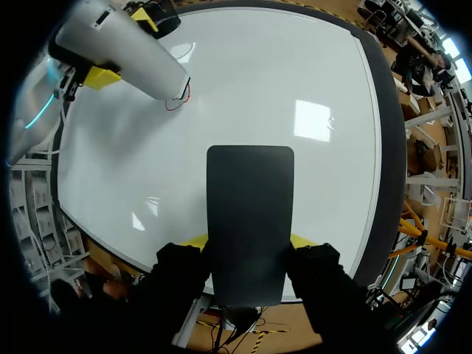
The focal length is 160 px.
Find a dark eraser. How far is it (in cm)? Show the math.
Position in the image: (250, 221)
Endpoints: (207, 225), (291, 227)
Apparent size = √((291 - 207)² + (227 - 225)²) = 84 px
Actual size ≈ 5.0 cm
Depth = focal length · actual size / apparent size = 160 · 5.0 / 84 = 9.5 cm
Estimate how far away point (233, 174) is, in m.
0.087
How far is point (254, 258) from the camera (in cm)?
8.8
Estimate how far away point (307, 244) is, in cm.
9.0
